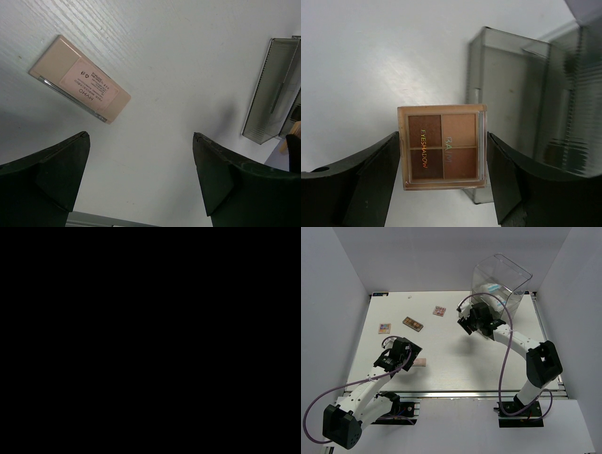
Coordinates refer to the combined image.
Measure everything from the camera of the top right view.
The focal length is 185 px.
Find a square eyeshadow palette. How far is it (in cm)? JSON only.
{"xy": [442, 146], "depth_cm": 13.8}
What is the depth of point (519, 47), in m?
0.33
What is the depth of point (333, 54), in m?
0.24
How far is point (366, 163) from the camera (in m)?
0.09
